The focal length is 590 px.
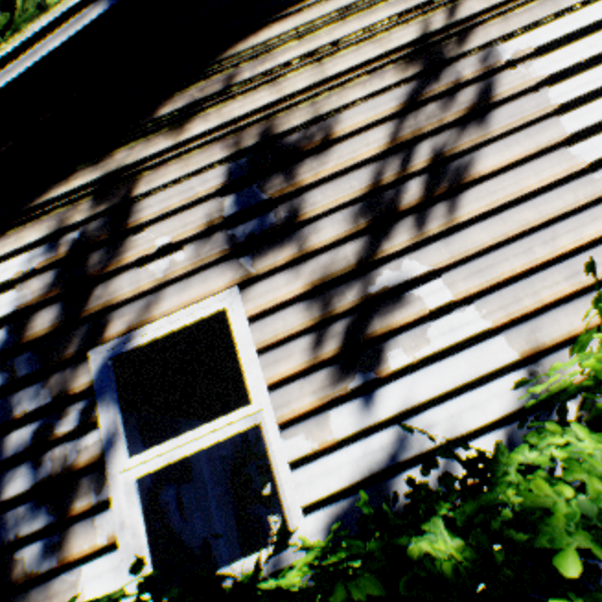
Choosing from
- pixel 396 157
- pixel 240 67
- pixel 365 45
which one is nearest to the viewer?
pixel 396 157

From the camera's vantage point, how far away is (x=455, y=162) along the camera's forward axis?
146 inches

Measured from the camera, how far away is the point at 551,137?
3.53m

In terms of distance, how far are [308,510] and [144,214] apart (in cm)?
227

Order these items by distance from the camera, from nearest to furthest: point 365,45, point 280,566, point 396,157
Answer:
point 280,566 → point 396,157 → point 365,45

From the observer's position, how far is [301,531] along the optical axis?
3.49 metres

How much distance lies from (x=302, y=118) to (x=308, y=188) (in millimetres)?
568

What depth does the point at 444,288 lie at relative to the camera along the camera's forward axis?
11.6ft

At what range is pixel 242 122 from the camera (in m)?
4.32

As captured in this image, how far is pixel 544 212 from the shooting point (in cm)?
343

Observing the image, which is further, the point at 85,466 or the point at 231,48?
the point at 231,48

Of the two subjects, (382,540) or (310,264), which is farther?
(310,264)

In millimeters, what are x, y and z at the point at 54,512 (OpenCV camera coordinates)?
(-1384, 1181, 4011)

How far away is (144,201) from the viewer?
4.40 m

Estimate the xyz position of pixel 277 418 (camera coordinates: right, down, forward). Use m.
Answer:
(-0.11, 0.66, 3.69)

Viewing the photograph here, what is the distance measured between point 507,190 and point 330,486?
2036mm

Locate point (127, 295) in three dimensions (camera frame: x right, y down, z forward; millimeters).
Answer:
(-1117, -73, 4242)

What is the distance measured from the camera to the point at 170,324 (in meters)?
4.07

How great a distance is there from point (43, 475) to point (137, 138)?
2.30 metres

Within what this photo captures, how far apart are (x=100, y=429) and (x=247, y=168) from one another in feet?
6.16

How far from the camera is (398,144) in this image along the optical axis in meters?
3.87

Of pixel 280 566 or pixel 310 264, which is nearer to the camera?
pixel 280 566

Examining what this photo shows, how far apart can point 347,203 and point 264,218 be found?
58 cm
